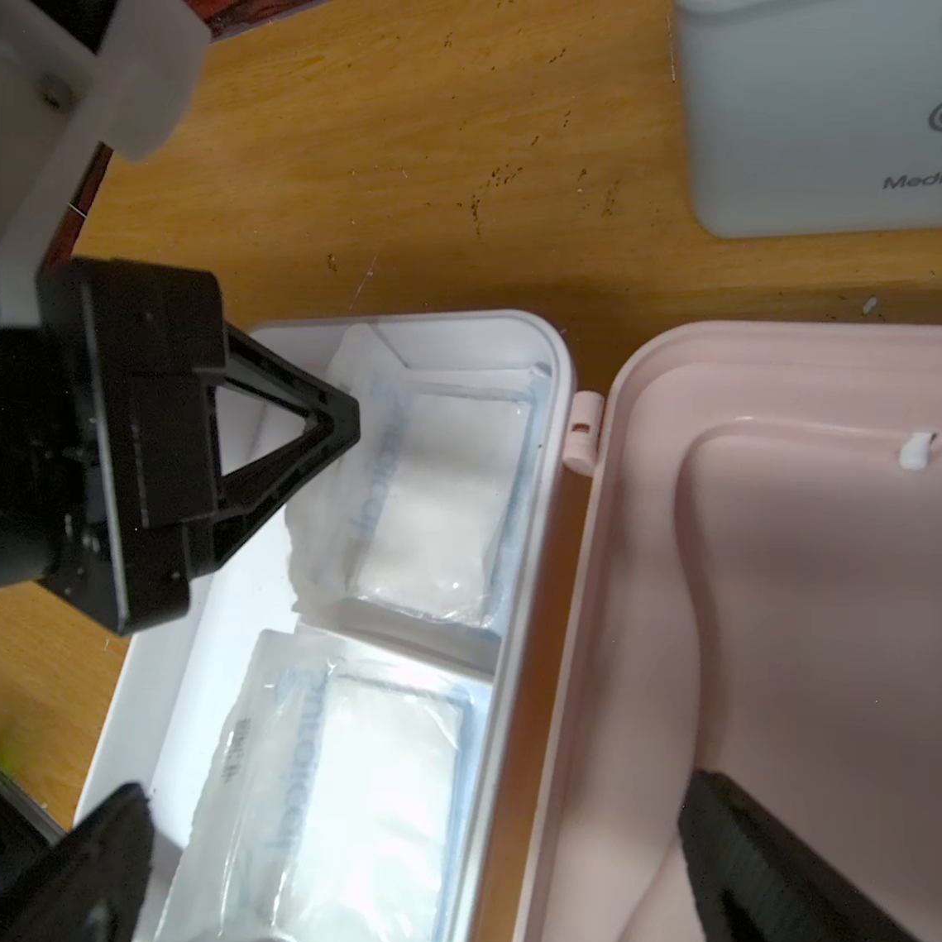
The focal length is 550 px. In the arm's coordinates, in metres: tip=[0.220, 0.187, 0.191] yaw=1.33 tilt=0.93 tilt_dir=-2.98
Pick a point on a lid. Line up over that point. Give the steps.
Lid: at (894, 602)
Spot straight below the gripper: (528, 777)
Error right in the picture: about 0.094 m
Error up in the picture: about 0.042 m
Picture right, in the arm's axes = (cos(yaw), sin(yaw)) = (cos(1.33), sin(1.33)) = (0.238, 0.971)
Picture up, in the arm's axes = (-sin(yaw), cos(yaw)) = (-0.971, 0.238)
Move = error right * picture right + error up * picture up = 0.094 * (0.238, 0.971) + 0.042 * (-0.971, 0.238) = (-0.018, 0.101) m
New position = tip + move = (0.220, 0.187) + (-0.018, 0.101) = (0.202, 0.288) m
Length of the move = sqrt((-0.018)^2 + 0.101^2) = 0.103 m
Lined up already (within 0.02 m)? 0.103 >= 0.02, so no
